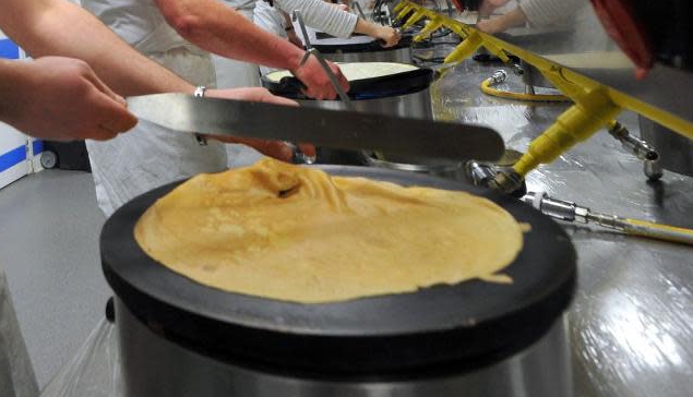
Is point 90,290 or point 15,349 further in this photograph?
point 90,290

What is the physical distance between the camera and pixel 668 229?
1.06 metres

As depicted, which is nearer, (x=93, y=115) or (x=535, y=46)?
(x=93, y=115)

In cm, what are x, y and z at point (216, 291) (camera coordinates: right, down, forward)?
(-12, 9, 54)

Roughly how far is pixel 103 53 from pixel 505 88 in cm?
163

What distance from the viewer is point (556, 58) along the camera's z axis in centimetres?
102

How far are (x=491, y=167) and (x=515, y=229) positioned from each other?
485 millimetres

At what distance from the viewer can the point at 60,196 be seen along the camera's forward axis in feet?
12.6

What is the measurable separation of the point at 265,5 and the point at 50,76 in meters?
2.79

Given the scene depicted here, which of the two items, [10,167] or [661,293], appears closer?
[661,293]

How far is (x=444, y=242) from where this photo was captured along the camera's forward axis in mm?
642

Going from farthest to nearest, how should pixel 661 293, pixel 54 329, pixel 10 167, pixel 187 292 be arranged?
pixel 10 167
pixel 54 329
pixel 661 293
pixel 187 292

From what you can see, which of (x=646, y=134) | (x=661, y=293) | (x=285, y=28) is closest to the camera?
(x=661, y=293)

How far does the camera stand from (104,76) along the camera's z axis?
3.87 ft

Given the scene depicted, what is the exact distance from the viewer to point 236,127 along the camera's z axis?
0.69 metres

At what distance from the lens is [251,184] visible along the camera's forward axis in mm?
814

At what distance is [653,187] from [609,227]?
31 centimetres

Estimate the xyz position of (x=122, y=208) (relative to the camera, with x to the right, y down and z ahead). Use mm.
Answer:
(-291, 13, 757)

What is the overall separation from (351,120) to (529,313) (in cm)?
28

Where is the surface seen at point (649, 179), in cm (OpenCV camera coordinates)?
(70, -4, 135)

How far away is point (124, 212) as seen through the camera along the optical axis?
0.74 meters

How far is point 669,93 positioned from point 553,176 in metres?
0.83

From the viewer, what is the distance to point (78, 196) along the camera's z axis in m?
3.83
